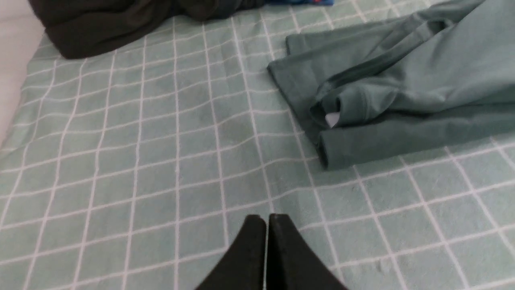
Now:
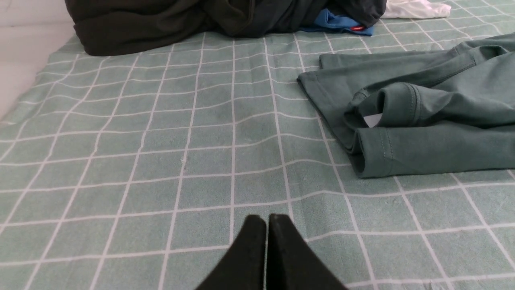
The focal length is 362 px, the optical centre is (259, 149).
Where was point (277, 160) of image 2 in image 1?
[257, 161]
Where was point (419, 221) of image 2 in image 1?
[372, 205]
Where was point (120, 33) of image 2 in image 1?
[91, 36]
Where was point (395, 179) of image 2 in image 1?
[354, 167]
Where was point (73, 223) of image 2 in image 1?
[94, 245]
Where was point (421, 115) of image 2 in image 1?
[370, 115]
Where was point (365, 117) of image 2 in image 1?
[327, 116]
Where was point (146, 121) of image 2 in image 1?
[136, 131]
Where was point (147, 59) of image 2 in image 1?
[123, 58]
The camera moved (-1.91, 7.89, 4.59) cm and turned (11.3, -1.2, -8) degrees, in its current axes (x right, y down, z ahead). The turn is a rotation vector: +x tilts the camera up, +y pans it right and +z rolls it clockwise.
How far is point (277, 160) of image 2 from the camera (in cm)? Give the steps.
Match in image 1: (257, 161)
Lens distortion: small
With the camera's turn undone = (257, 161) rotated by (-11.3, 1.2, 8) degrees = (258, 234)
Disparity in y = 234 - 160 = 74 px
Pixels from centre = 234 - 149 = 85 px
Depth = (focal length * move down - pixels from centre * move ahead) / disparity = (362 * 7.89 - 85 * 4.59) / 74 = (2856.18 - 390.15) / 74 = 2466.03 / 74 = 33.3 cm
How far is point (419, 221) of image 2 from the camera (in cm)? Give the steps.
Match in image 1: (372, 205)
Lens distortion: small
With the camera's turn undone = (372, 205) rotated by (-11.3, 1.2, 8) degrees = (372, 299)
Disparity in y = 299 - 221 = 78 px
Pixels from centre = 299 - 149 = 150 px
Depth = (focal length * move down - pixels from centre * move ahead) / disparity = (362 * 7.89 - 150 * 4.59) / 78 = (2856.18 - 688.5) / 78 = 2167.68 / 78 = 27.8 cm
